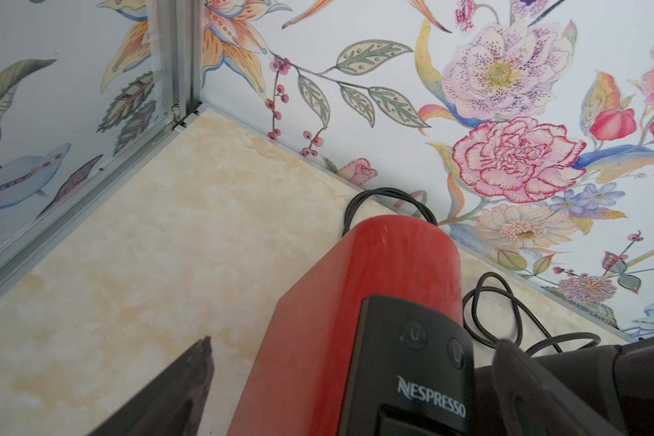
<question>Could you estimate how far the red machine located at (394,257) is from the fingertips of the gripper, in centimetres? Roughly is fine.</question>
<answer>7 cm</answer>
